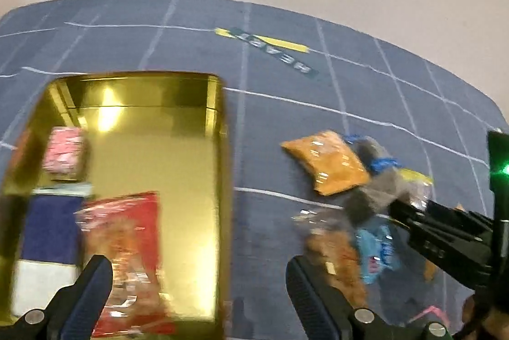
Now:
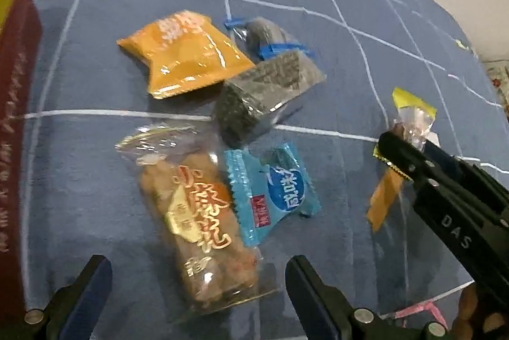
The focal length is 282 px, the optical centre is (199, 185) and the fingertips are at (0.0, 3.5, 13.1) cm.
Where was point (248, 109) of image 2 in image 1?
[370, 206]
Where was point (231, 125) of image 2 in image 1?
[357, 214]
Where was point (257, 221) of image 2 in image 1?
[370, 270]
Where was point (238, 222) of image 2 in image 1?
[361, 270]
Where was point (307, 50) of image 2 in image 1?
[397, 163]
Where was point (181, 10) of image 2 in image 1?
[324, 129]
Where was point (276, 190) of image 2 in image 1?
[379, 253]
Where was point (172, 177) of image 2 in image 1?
[329, 243]
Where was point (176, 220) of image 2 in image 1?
[331, 267]
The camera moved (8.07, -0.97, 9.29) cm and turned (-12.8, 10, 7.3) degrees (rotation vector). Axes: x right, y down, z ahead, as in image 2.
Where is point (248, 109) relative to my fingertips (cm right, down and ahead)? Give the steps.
In image 1: (370, 206)
Lens distortion: too large to triangulate
Depth by eye ≈ 12.8 cm
Right of the camera ≈ 2.3 cm
Down from the camera ≈ -3.6 cm
From the fingertips = (right, down, depth) − fingertips = (2.3, -3.6, 12.8) − (0.0, 3.5, 13.1) = (2.3, -7.1, -0.3) cm
Would closing now pinch that exact spot? no
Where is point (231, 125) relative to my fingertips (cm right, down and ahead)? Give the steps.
In image 1: (357, 214)
Lens distortion: too large to triangulate
Depth by eye ≈ 14.9 cm
Right of the camera = (x − centre x) × depth ÷ focal length = (231 − 199) × 14.9 ÷ 282 = 1.7 cm
Down from the camera = (y − centre y) × depth ÷ focal length = (125 − 185) × 14.9 ÷ 282 = -3.2 cm
From the fingertips = (right, down, depth) − fingertips = (1.7, -3.2, 14.9) − (0.0, 3.5, 13.1) = (1.7, -6.7, 1.8) cm
Would closing now pinch that exact spot? no
